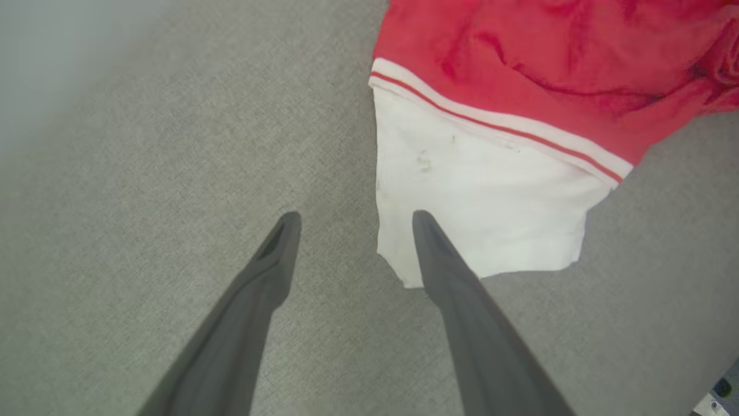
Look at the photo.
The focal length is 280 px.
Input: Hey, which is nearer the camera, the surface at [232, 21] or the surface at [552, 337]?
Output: The surface at [552, 337] is in front.
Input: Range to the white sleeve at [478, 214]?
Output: 165 mm, roughly.
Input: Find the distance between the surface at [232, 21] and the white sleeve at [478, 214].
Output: Straight line: 234 mm.
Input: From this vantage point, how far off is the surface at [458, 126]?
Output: I'd say 165 mm.
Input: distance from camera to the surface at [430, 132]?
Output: Somewhere near 165 mm.
